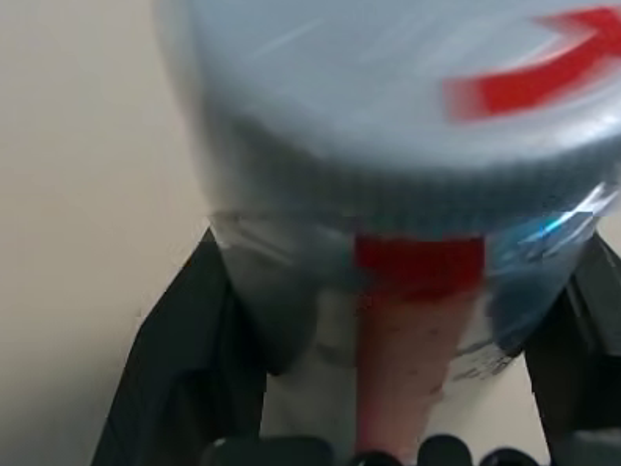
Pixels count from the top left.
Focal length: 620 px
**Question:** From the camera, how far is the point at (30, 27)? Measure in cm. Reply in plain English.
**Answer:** Approximately 20.1 cm.

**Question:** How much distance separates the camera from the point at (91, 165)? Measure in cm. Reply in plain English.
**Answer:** Close to 17.6 cm.

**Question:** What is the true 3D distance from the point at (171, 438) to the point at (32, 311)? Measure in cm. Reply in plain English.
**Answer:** Approximately 9.4 cm.

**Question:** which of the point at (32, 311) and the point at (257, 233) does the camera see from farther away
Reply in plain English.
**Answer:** The point at (32, 311) is further away.

